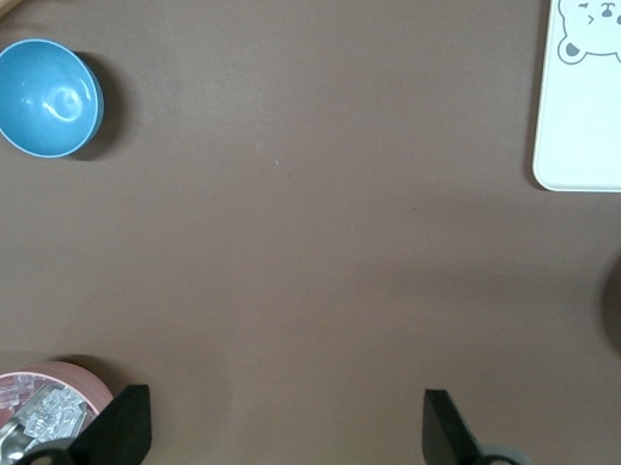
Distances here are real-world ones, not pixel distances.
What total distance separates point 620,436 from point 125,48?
86.3cm

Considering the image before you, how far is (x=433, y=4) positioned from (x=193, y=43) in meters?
0.30

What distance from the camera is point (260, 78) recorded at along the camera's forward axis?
1.903ft

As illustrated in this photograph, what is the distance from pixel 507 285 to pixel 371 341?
200 mm

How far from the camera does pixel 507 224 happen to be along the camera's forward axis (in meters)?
0.60

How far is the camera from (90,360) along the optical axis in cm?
66.8

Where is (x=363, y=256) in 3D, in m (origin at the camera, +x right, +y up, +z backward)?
(0.070, -0.032, -0.619)

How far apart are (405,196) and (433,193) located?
37mm

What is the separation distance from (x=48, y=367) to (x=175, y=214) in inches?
10.75

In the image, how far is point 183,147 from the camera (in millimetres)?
602

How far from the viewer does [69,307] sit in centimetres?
65.3

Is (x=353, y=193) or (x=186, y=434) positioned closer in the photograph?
(x=353, y=193)

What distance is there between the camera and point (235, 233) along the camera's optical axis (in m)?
0.62

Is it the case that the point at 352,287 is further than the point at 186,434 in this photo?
No

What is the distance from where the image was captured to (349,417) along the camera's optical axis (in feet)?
2.19

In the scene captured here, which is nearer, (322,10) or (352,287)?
(322,10)

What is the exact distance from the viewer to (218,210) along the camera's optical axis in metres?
0.62

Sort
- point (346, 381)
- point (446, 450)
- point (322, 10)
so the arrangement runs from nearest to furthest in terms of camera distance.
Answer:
point (446, 450) → point (322, 10) → point (346, 381)

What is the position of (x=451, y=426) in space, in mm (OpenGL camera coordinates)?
(38, -53, -125)

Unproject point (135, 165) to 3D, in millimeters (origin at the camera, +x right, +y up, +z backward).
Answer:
(-228, 87, -609)

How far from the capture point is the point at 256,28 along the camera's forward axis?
0.57m

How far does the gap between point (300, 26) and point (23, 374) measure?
0.58 meters

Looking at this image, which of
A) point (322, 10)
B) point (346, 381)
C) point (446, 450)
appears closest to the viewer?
point (446, 450)
